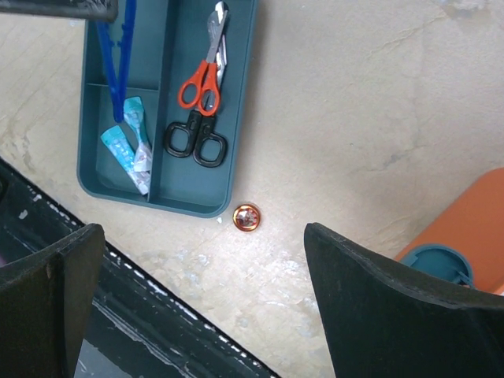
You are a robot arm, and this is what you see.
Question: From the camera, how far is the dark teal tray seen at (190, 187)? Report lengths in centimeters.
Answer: 34.0

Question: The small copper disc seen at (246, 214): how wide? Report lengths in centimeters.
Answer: 2.6

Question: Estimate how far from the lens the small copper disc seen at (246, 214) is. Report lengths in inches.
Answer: 12.9

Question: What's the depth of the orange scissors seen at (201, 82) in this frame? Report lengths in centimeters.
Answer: 31.5

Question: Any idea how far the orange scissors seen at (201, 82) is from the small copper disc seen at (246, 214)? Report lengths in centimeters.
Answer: 13.0

